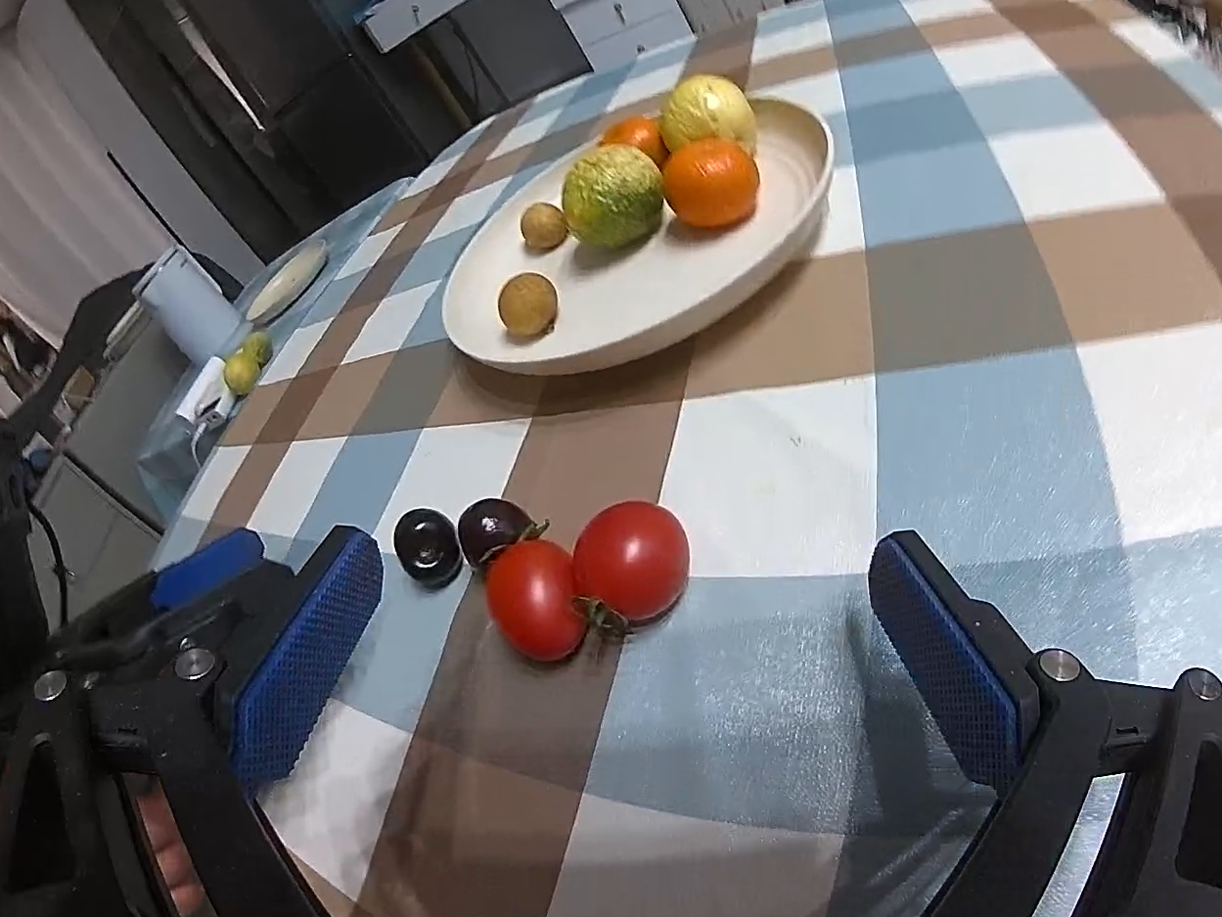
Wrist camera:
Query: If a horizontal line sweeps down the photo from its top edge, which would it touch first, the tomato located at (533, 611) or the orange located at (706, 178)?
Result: the orange
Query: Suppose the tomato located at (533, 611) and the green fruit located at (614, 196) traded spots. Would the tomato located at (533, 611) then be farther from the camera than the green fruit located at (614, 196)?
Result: yes
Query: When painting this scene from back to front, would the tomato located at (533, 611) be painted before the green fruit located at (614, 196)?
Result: no
